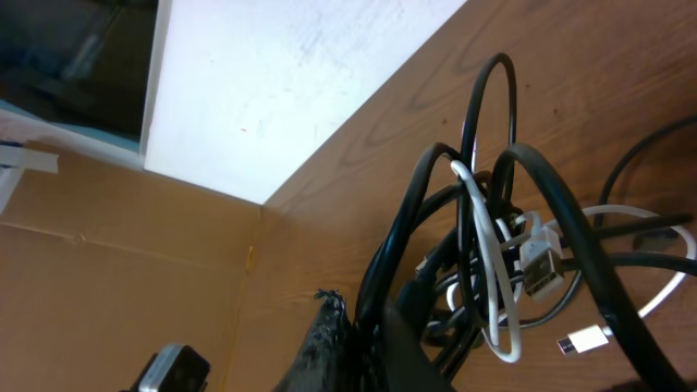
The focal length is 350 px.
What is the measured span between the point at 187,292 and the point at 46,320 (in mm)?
283

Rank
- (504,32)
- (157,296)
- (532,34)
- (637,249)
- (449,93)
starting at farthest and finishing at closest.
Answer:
(157,296) > (449,93) > (504,32) > (532,34) > (637,249)

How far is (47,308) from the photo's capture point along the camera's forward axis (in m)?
0.748

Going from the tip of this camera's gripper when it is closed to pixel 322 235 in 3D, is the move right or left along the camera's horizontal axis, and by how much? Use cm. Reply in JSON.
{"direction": "left", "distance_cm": 4.1}

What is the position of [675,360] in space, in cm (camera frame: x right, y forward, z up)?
(18.0, 19.2, -9.1)

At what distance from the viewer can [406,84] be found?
551mm

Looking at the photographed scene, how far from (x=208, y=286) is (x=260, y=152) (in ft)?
1.293

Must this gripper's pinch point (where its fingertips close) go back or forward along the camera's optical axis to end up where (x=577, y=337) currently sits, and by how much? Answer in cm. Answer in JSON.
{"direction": "forward", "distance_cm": 14.1}

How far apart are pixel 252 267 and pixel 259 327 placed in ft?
0.778

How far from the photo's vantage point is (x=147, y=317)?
843 millimetres

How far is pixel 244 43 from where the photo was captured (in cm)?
58.6

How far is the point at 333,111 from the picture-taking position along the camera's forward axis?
70.8 cm

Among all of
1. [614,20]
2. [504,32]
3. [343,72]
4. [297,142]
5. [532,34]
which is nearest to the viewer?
[614,20]

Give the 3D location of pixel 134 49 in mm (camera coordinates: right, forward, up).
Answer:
(-422, 701, 290)

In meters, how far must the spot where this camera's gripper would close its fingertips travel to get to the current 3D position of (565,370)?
0.221

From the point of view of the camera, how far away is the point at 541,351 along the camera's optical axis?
0.253 m

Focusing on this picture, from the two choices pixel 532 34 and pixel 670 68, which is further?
pixel 532 34

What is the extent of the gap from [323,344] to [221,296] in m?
0.977

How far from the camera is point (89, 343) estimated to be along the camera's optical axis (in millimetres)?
765

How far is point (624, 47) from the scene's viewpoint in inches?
10.56

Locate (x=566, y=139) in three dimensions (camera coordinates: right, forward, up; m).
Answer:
(0.181, 0.287, 0.045)

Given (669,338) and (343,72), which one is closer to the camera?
(669,338)

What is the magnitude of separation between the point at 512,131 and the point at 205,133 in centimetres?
69.2

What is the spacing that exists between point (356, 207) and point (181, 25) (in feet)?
1.348

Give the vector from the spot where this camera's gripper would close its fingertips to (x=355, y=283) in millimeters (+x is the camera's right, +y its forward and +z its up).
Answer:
(15, 402, -90)

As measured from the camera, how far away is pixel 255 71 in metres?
0.638
